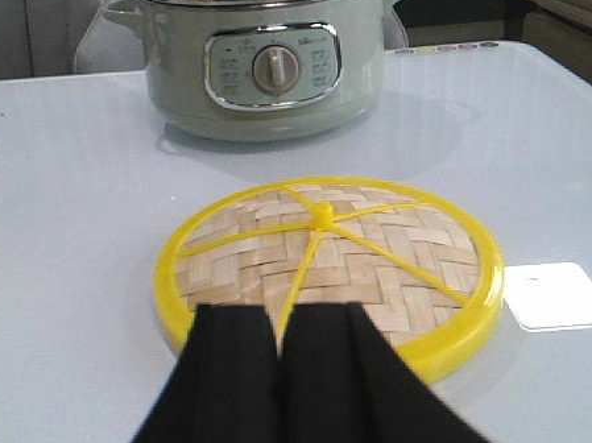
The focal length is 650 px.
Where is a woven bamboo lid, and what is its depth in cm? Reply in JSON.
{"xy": [392, 248], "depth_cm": 39.6}
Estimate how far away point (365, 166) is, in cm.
57.5
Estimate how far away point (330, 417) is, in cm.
8.7
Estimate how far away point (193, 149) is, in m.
0.631
